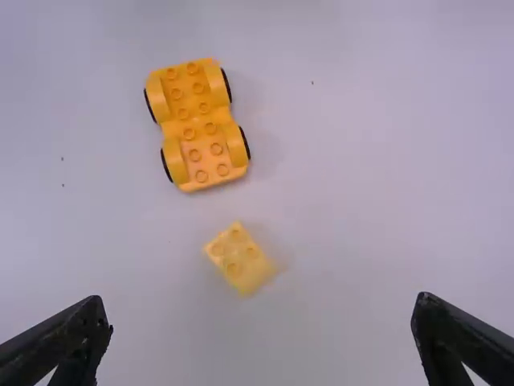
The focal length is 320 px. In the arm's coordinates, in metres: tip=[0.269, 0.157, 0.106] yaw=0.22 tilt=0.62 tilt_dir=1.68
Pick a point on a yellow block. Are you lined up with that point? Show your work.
Yellow block: at (241, 258)
Going straight down, the gripper lands at: (247, 277)
Offset right in the image ~ -0.003 m
Offset up in the image ~ 0.013 m
Image right, in the arm's axes = (cos(yaw), sin(yaw)) = (cos(0.22), sin(0.22)) = (0.976, 0.218)
Image up, in the arm's axes = (-sin(yaw), cos(yaw)) = (-0.218, 0.976)
Move = offset right * image right + offset up * image up = -0.003 * (0.976, 0.218) + 0.013 * (-0.218, 0.976) = (-0.006, 0.012) m
Goal = tip + move = (0.269, 0.157) + (-0.006, 0.012) = (0.263, 0.169) m
Distance to move = sqrt((-0.006)**2 + 0.012**2) = 0.013 m
Lined up (within 0.02 m)? 0.013 < 0.02, so yes
